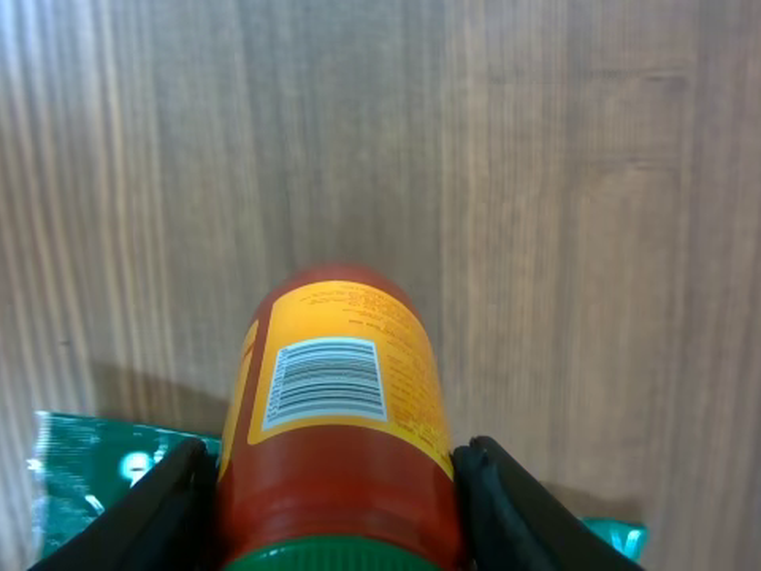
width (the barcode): 19 millimeters.
